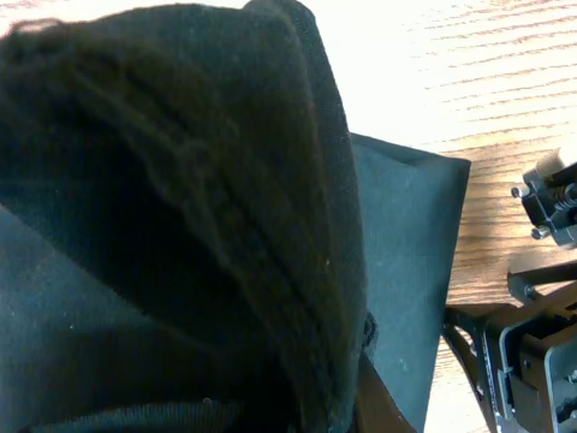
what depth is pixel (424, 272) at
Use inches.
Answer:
approx. 9.2in
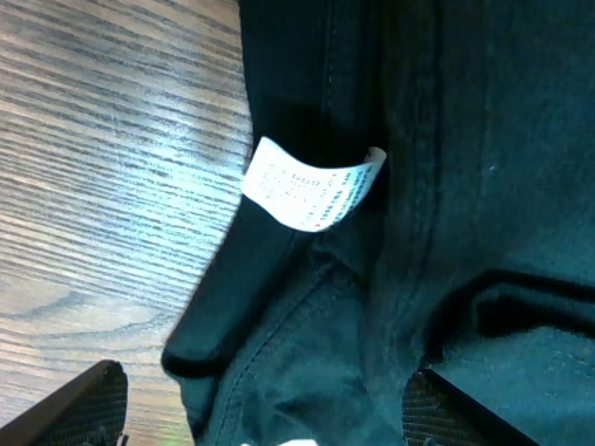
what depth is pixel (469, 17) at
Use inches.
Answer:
approx. 3.6in
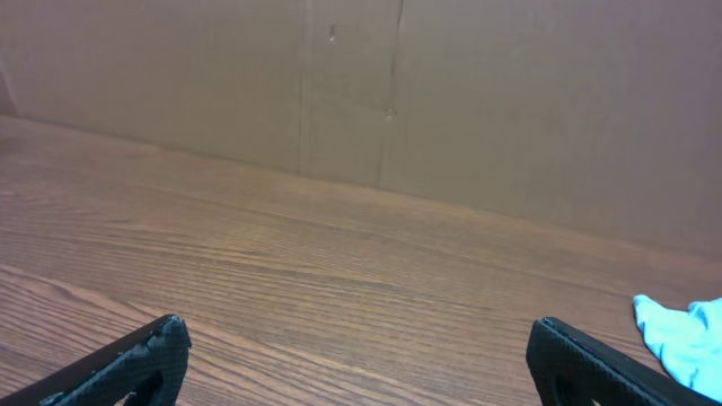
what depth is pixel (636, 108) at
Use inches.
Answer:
approx. 19.8in
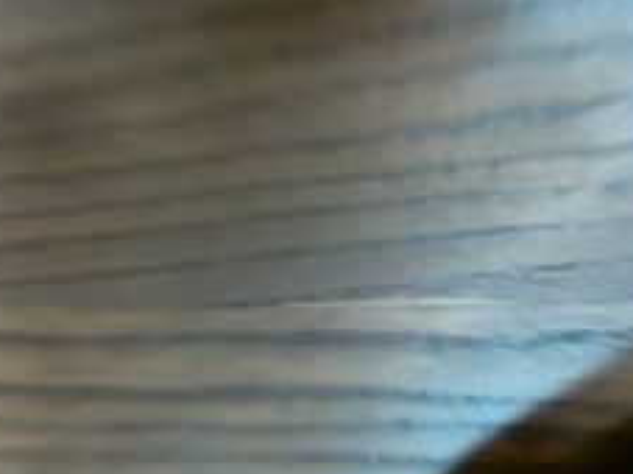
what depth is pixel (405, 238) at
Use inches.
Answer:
approx. 5.3in
